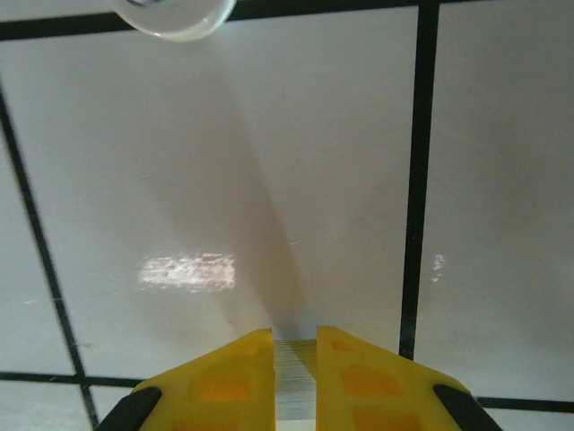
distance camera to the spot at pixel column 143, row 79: 8 cm.
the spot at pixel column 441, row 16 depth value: 7 cm.
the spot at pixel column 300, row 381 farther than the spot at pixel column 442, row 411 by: 4 cm.
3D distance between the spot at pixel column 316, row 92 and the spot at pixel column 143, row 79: 4 cm.
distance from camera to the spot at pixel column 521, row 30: 7 cm.
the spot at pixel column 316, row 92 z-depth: 8 cm.
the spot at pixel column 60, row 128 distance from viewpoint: 9 cm.
